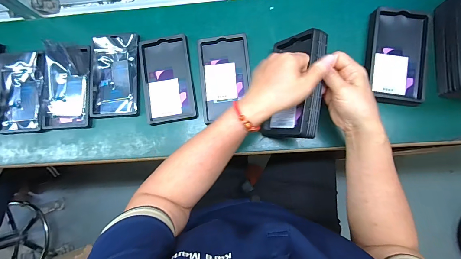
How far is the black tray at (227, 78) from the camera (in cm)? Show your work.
Opposite edges: (204, 38), (210, 123)
Physical span ≈ 15.8 cm
Apparent span = √((210 - 204)² + (123 - 38)²) = 85 px
Focal length ≈ 260 px
Distance = focal length × physical span / apparent span = 260 × 15.8 / 85 = 48.3 cm
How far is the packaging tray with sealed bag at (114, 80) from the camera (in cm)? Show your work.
Opposite edges: (115, 34), (114, 116)
Physical span ≈ 15.8 cm
Apparent span = √((115 - 114)² + (116 - 34)²) = 82 px
Distance = focal length × physical span / apparent span = 260 × 15.8 / 82 = 50.1 cm
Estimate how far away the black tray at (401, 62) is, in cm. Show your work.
Opposite edges: (398, 9), (392, 103)
Physical span ≈ 16.5 cm
Apparent span = √((398 - 392)² + (103 - 9)²) = 94 px
Distance = focal length × physical span / apparent span = 260 × 16.5 / 94 = 45.6 cm
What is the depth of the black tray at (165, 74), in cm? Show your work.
Opposite edges: (161, 38), (173, 121)
Physical span ≈ 15.9 cm
Apparent span = √((173 - 161)² + (121 - 38)²) = 84 px
Distance = focal length × physical span / apparent span = 260 × 15.9 / 84 = 49.2 cm
